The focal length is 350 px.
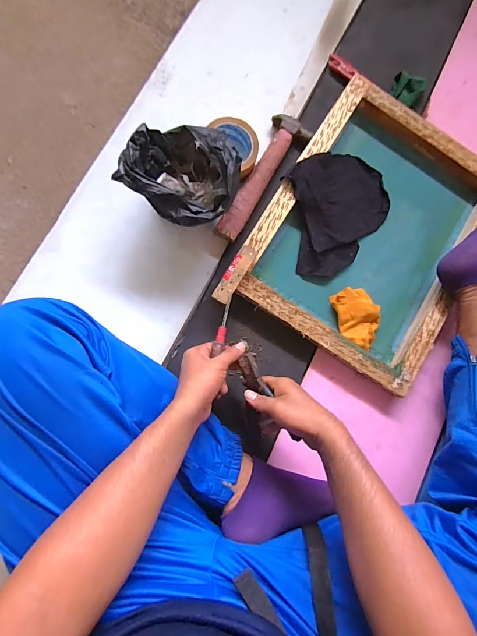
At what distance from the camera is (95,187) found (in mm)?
593

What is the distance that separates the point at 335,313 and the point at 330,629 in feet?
1.426

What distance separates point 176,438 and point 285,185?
443 millimetres

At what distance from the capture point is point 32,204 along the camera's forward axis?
0.611m

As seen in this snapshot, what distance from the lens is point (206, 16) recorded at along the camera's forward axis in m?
0.627

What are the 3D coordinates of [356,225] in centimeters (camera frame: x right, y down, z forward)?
(22.1, -17.3, 63.0)

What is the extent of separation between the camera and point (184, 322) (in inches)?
23.93

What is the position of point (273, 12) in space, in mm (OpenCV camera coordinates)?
(67, -582, 642)

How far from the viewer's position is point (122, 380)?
1.558 feet

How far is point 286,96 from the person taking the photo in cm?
64.6

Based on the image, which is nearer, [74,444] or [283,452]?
[74,444]

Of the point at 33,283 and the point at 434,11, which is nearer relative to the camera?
the point at 33,283

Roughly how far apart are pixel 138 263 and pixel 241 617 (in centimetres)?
50.1

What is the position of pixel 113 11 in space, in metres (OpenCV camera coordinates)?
(-0.229, -0.563, 0.632)

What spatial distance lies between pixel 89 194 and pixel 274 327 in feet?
1.280

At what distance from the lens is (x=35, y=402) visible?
1.353ft

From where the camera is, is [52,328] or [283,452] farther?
[283,452]

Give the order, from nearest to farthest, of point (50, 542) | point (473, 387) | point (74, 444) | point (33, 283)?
point (50, 542) → point (74, 444) → point (473, 387) → point (33, 283)

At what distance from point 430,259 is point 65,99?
2.390ft

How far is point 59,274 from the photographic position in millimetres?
589

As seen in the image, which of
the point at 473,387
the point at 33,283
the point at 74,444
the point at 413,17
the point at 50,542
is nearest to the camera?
the point at 50,542

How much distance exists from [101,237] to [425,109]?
0.669 meters

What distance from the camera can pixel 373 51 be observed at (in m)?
0.653
